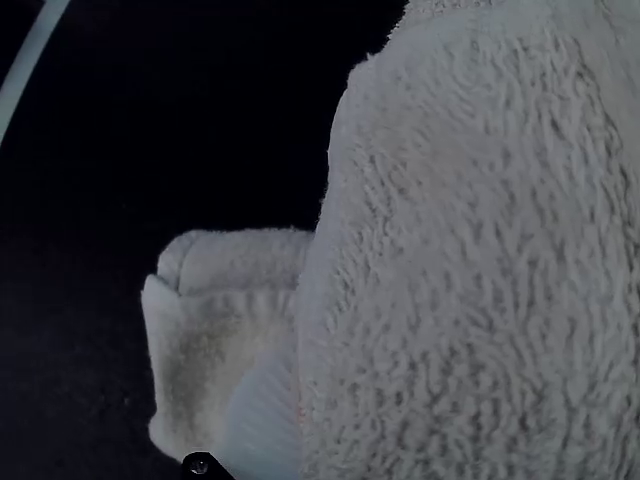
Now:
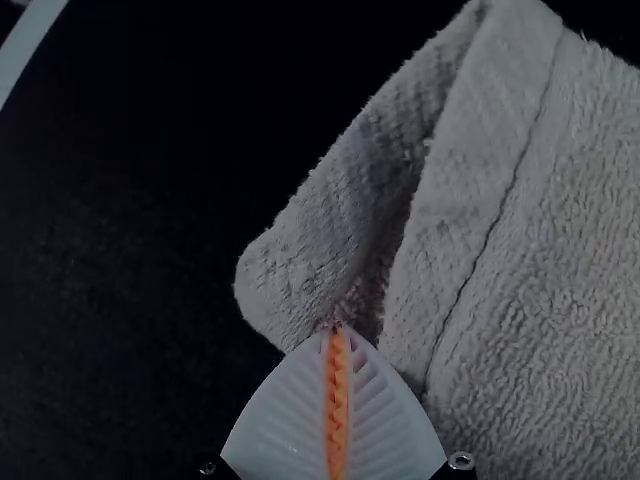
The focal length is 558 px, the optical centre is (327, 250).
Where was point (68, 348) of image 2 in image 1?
[28, 348]
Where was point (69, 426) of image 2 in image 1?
[31, 394]
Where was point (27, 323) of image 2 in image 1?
[6, 345]
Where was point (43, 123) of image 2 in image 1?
[3, 222]
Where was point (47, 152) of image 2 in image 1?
[7, 239]
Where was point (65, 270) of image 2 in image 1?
[23, 304]
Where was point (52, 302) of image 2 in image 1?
[18, 326]
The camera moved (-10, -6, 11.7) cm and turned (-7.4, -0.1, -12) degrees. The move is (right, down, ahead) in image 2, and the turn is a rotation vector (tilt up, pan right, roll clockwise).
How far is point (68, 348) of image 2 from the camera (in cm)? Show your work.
In image 1: (28, 348)
Lens distortion: too large to triangulate
Estimated depth ≈ 20.9 cm
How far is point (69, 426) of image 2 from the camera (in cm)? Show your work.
In image 1: (31, 394)
Lens distortion: too large to triangulate
Estimated depth ≈ 19.5 cm
